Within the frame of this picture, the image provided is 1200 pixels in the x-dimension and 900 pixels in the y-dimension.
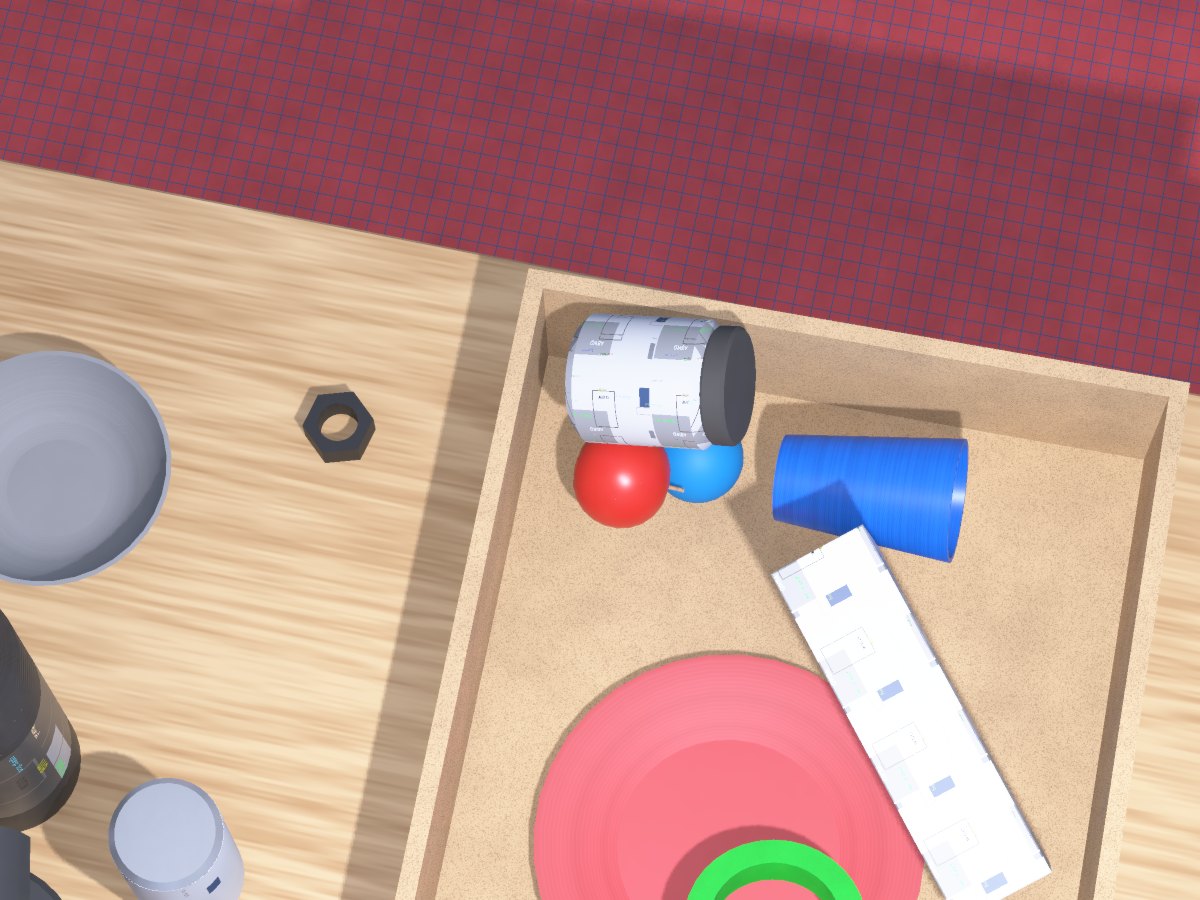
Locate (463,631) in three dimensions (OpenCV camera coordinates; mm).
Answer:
(-79, 106, 2128)

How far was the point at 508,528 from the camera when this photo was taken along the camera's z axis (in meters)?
2.245

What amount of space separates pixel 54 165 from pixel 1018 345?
86.1cm

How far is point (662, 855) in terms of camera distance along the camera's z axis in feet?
7.213

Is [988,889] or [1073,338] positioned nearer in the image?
[988,889]

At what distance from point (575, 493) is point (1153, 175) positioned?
1.149 meters

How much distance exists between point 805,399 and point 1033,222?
95.7 centimetres

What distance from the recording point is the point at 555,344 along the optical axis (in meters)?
2.285

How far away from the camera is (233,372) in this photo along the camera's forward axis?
230.9 centimetres

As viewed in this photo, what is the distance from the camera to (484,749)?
2.225 meters

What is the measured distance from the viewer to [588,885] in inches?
86.07

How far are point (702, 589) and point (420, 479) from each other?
19.0 cm

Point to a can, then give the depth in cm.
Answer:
(174, 844), 208.7 cm

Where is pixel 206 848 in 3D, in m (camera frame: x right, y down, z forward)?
(-0.224, 0.227, 2.086)

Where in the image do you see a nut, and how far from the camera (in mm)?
[332,408], 2286 mm

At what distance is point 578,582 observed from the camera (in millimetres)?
2258

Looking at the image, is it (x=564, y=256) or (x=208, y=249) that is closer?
(x=208, y=249)

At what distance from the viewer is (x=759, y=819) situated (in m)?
2.205

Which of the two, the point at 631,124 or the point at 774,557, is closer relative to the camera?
the point at 774,557
